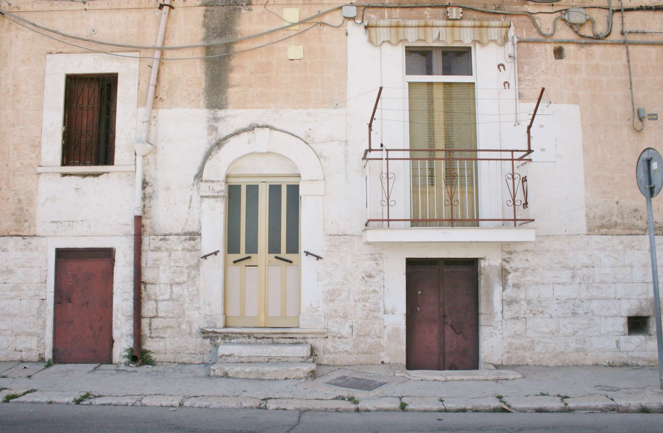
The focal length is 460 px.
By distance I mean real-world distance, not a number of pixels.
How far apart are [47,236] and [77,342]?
5.45 ft

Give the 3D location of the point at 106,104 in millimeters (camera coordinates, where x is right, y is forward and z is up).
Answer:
(-3601, 7426, 1791)

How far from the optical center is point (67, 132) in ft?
24.0

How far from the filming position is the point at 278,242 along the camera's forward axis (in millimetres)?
7117

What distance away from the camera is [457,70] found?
7.36 meters

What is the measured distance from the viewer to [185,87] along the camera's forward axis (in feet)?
23.5

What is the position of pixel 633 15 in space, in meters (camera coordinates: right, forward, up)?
(4.77, 7.34, 3.17)

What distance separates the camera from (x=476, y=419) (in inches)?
192

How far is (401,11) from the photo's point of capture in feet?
23.9

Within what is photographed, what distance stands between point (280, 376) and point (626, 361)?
16.7 feet

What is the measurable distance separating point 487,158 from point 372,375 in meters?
3.42

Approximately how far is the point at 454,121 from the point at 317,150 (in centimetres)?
221

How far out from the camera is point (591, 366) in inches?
268

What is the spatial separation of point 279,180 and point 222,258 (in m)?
1.47

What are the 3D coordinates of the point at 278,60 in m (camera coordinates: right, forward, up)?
(-0.82, 7.21, 2.43)

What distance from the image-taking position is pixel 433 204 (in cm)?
702

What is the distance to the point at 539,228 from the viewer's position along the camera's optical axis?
22.9 feet

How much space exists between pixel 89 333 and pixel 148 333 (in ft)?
3.01
